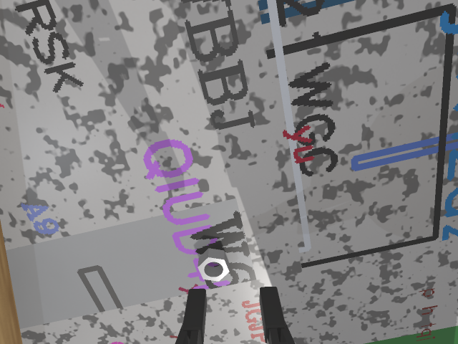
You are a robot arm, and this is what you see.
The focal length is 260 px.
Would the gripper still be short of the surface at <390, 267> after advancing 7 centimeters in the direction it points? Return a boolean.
false
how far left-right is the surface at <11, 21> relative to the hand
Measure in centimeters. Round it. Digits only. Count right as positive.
-7
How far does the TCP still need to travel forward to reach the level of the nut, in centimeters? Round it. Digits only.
3
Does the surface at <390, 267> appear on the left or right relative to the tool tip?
right
